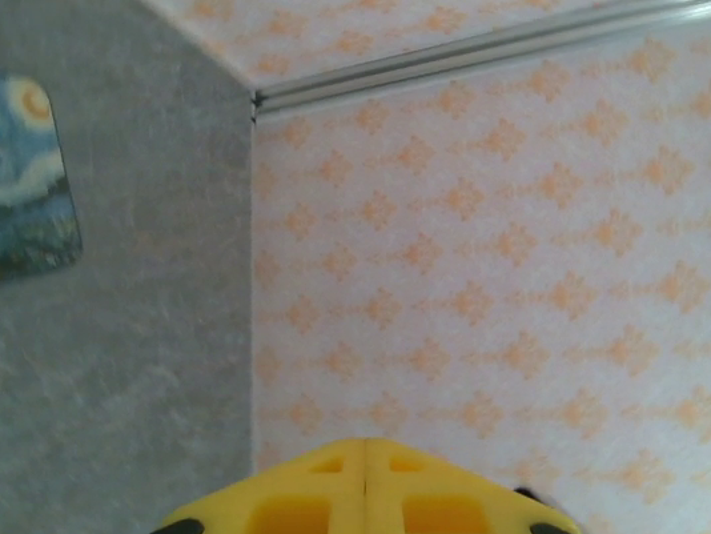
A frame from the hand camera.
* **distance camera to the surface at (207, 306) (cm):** 62
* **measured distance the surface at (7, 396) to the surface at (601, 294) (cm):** 61
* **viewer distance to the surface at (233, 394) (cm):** 65
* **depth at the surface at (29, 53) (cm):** 43
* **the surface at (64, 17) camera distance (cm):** 47
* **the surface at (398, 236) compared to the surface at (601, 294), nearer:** surface at (601, 294)
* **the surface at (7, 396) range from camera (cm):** 39
